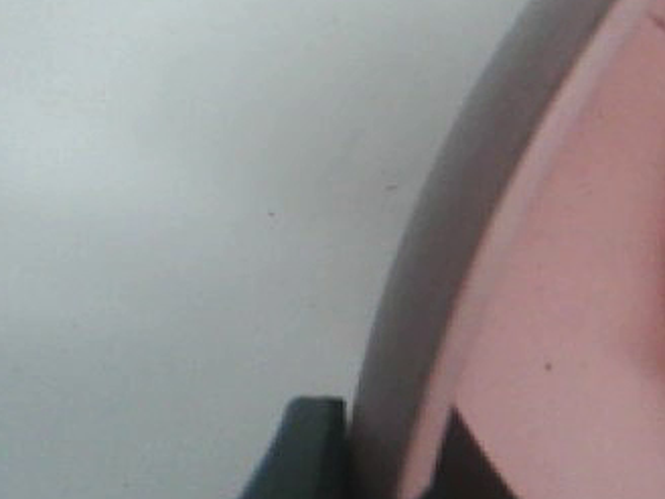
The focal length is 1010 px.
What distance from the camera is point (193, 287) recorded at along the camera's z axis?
23.6 centimetres

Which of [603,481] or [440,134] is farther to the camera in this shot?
[440,134]

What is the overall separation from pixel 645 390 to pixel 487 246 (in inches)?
2.05

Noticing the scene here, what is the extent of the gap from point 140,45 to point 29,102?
0.084ft

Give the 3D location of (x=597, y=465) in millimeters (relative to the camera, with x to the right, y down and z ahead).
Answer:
(32, 26, 121)

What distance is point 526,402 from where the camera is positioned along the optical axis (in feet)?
0.371

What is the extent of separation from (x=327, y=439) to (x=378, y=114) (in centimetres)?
14.7

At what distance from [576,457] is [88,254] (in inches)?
5.31

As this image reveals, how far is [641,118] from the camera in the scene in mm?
111

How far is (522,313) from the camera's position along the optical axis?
0.110m

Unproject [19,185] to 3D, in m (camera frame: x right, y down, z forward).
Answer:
(-0.065, -0.013, 0.213)

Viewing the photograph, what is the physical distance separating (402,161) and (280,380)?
0.203 ft

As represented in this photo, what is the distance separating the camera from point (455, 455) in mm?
99

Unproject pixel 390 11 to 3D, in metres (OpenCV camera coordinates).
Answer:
(0.013, -0.056, 0.234)

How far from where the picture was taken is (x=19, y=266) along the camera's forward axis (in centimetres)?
21.8

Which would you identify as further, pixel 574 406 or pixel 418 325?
pixel 574 406

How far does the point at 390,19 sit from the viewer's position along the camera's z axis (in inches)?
9.22

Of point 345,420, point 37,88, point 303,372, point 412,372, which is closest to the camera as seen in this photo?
point 412,372

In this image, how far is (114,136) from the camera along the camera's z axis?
0.714ft

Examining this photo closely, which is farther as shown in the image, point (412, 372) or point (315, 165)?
point (315, 165)

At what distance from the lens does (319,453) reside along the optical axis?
100mm

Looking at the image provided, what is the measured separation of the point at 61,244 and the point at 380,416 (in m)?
0.143

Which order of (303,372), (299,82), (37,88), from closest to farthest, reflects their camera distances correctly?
(37,88) < (299,82) < (303,372)
